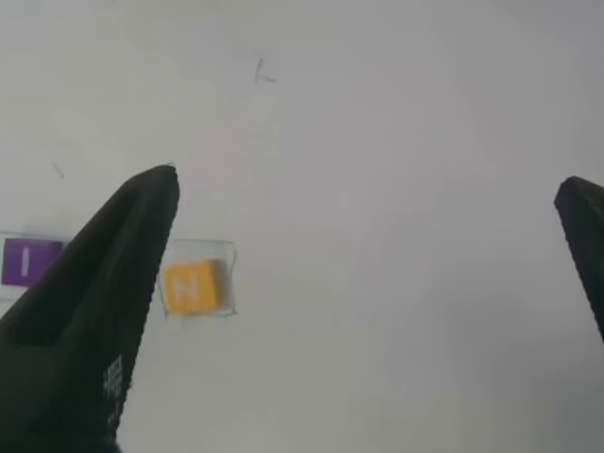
The distance from the camera to the surface at x=459, y=424 is thirty-two centimetres.
A string stretched from the surface at x=129, y=13 to the surface at x=330, y=37 would measure thirteen centimetres.
The camera depth at the surface at x=461, y=287 is thirty-two centimetres.
Measured from the camera, the surface at x=397, y=213 is thirty-three centimetres away.
Measured in 3D, the distance from the surface at x=461, y=287 to the surface at x=397, y=213 is six centimetres.
As the crow flies, the surface at x=198, y=142 to the surface at x=488, y=331 is twenty-two centimetres.
